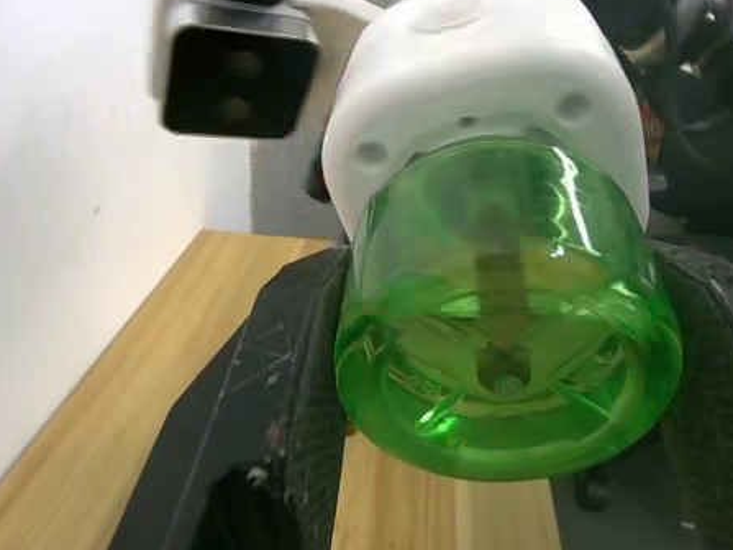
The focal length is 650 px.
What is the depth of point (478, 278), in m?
0.07
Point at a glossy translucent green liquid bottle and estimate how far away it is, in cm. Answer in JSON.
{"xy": [509, 345], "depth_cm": 7.6}
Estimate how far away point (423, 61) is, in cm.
9.6
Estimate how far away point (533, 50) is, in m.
0.09
